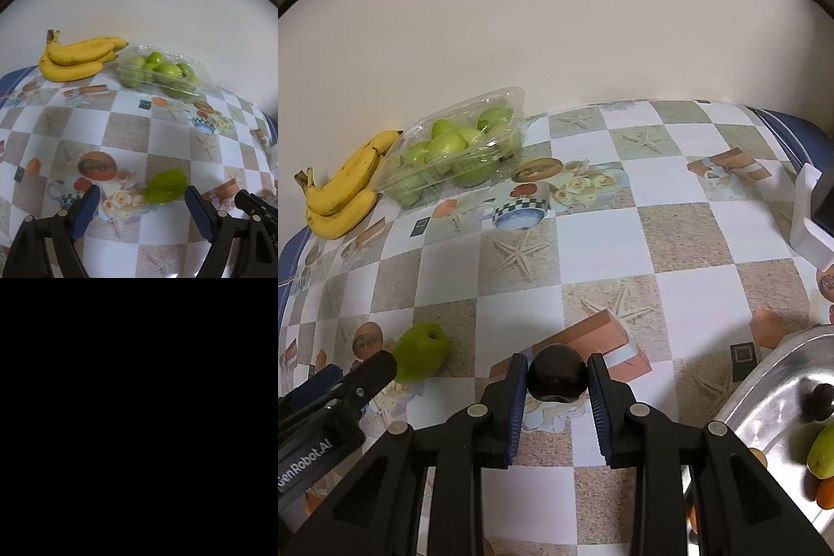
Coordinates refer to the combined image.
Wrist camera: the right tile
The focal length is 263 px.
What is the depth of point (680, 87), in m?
0.236
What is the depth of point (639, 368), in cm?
15.1
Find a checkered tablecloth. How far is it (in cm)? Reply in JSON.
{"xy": [598, 240], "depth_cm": 19.2}
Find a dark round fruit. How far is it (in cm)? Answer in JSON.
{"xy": [558, 379], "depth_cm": 11.2}
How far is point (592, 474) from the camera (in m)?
0.131
